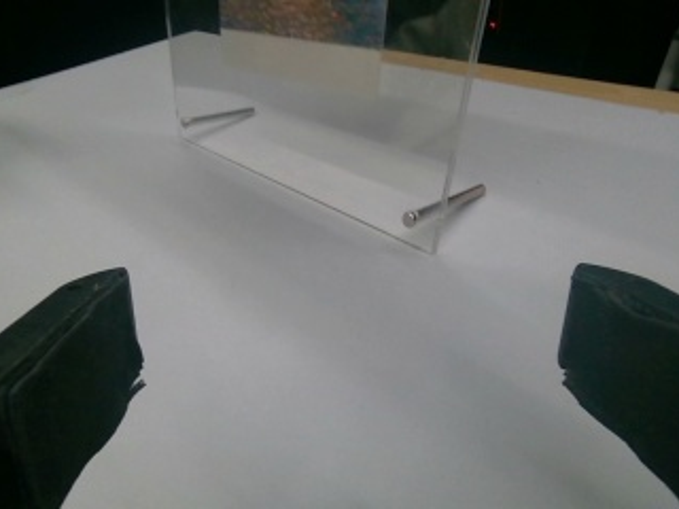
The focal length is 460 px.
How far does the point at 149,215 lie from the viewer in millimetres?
277

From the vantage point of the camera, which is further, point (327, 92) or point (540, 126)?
point (540, 126)

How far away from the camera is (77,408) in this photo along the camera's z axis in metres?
0.07

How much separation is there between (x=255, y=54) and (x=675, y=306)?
259 millimetres

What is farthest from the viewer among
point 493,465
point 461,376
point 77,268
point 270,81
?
point 270,81

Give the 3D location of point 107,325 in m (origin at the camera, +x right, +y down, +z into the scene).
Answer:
(-0.040, 0.012, 0.077)

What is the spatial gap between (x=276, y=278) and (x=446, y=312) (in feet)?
0.27

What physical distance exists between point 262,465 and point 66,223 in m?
0.21

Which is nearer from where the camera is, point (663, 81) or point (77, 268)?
point (77, 268)

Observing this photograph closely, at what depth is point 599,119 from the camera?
34.2 centimetres

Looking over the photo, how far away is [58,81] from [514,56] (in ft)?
5.80

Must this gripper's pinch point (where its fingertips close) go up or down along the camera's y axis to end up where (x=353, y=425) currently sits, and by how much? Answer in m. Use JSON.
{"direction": "down", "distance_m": 0.053}

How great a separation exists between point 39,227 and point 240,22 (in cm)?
17.7

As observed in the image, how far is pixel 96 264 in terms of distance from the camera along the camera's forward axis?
24.0cm

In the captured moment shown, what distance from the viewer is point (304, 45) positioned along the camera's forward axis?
249 mm

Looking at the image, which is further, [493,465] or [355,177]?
[355,177]

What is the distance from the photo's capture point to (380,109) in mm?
234

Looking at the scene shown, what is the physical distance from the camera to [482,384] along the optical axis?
6.83 inches

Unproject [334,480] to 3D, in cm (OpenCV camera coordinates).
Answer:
(-0.2, 7.3, 14.8)

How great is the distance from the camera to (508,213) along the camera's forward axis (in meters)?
0.26

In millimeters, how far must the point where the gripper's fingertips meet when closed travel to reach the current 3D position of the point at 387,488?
76

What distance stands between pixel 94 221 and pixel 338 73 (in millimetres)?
171

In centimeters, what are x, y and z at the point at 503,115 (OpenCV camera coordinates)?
(12.4, -10.6, 35.9)

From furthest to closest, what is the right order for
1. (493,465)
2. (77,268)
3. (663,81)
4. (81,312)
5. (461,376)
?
1. (663,81)
2. (77,268)
3. (461,376)
4. (493,465)
5. (81,312)

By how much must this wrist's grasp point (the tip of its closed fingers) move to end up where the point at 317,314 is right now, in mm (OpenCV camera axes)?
(-11, 20, 92)

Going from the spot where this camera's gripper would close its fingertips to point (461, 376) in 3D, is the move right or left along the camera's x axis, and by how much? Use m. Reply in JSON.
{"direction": "right", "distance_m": 0.045}

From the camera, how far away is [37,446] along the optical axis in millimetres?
58
